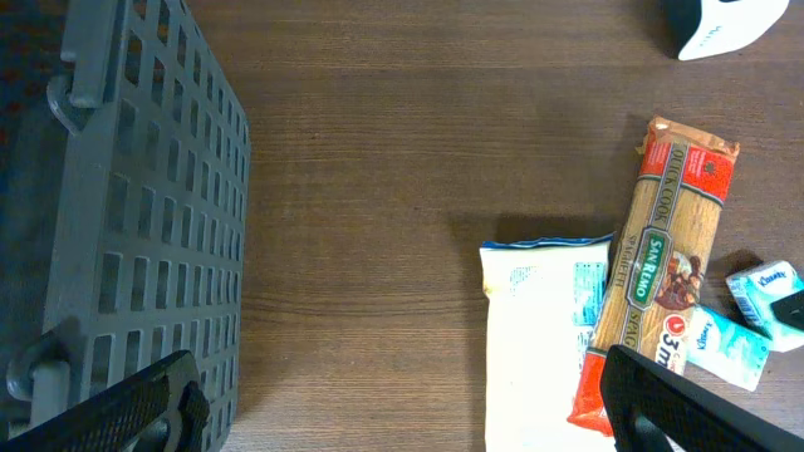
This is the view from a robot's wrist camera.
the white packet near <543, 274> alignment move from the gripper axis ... 13 centimetres to the right, then 14 centimetres down.
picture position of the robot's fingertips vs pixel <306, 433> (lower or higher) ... Higher.
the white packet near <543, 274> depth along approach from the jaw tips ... 25 centimetres.
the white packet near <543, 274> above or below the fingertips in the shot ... Above.
